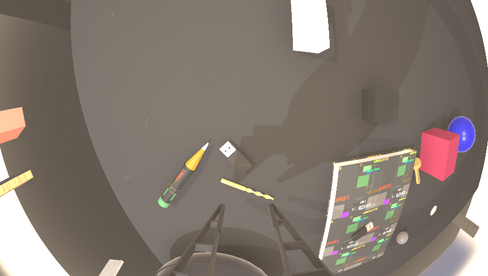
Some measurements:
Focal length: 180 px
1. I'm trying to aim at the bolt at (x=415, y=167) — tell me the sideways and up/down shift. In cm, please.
right by 25.5, up by 1.6
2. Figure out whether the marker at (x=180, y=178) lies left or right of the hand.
left
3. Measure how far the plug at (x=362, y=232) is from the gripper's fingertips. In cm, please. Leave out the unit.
18.0
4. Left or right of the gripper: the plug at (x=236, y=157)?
left
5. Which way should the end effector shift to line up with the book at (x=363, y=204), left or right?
right
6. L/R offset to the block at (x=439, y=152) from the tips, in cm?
right by 28.2
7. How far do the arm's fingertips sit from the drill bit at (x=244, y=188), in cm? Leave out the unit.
2.9
